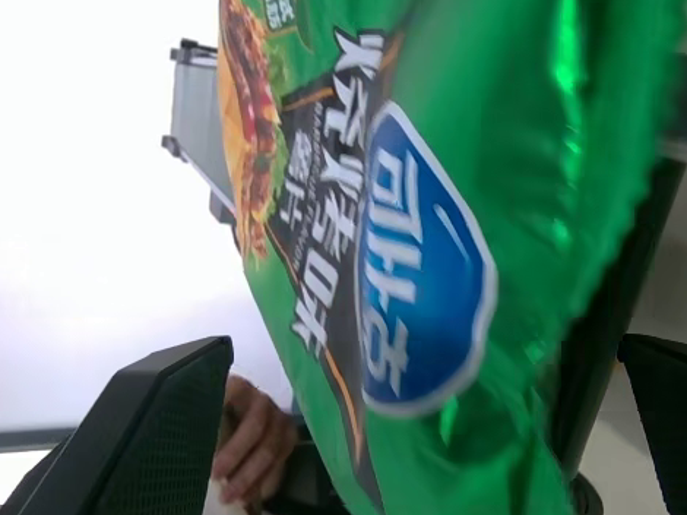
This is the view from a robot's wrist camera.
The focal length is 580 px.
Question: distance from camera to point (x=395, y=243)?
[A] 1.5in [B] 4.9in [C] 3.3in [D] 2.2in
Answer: [C]

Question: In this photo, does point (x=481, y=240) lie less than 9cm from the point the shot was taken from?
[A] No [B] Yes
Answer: [B]

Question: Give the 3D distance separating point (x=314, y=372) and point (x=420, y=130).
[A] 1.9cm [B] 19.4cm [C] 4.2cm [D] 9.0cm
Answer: [D]

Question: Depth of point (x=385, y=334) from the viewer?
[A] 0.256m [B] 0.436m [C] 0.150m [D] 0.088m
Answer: [D]

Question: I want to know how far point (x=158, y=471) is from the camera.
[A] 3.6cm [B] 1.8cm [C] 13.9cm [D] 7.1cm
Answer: [D]

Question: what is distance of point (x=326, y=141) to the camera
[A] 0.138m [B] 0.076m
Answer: [A]

